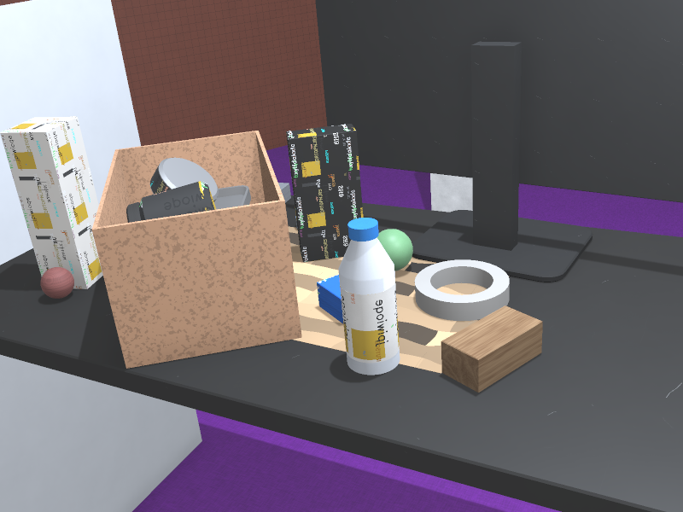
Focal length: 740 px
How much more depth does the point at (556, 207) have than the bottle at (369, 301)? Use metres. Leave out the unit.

2.084

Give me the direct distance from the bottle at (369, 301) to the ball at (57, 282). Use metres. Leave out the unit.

0.470

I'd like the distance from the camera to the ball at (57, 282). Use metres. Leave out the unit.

0.974

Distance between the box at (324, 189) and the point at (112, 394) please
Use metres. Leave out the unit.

0.717

